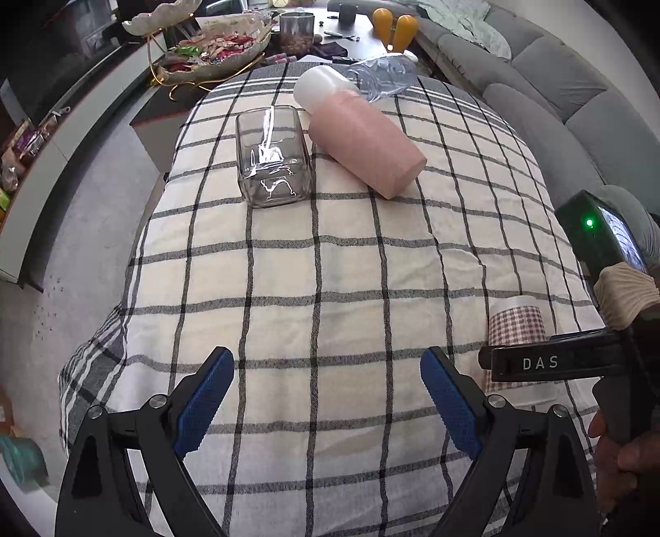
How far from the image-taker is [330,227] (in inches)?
8.96

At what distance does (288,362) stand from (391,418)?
95mm

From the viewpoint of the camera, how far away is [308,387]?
0.597 ft

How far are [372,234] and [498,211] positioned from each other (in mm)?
180

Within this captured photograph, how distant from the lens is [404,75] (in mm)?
275

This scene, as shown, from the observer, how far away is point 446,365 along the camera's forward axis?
0.089 metres

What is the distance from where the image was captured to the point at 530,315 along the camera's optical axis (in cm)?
16.2

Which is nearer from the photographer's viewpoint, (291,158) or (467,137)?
(291,158)

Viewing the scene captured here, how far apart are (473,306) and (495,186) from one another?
7.31 inches

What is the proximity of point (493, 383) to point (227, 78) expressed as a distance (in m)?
0.668

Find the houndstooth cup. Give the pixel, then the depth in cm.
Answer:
[516, 322], 16.7 cm

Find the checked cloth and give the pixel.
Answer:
(322, 264)

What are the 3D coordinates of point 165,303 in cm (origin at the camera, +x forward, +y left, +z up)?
(19.2, 14.4, -2.1)

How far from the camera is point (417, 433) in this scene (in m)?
0.174

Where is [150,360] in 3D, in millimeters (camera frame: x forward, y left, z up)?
(167, 147, -67)

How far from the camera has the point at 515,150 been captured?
12.14 inches

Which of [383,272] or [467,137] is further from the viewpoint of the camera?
[467,137]

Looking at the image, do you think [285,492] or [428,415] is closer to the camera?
[285,492]

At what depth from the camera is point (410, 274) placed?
0.719 feet
